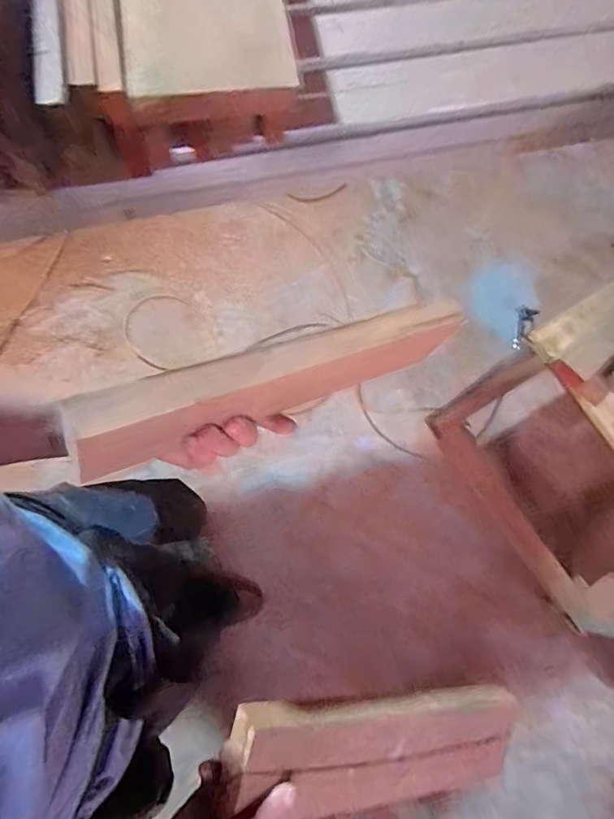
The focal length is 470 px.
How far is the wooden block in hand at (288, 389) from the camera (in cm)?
42.9
